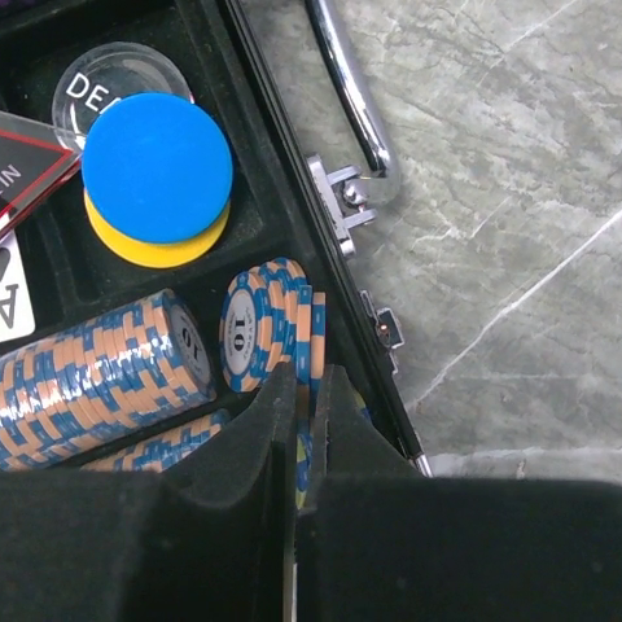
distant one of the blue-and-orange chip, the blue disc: blue disc
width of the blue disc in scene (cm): 4.9
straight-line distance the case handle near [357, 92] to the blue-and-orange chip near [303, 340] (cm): 10.9
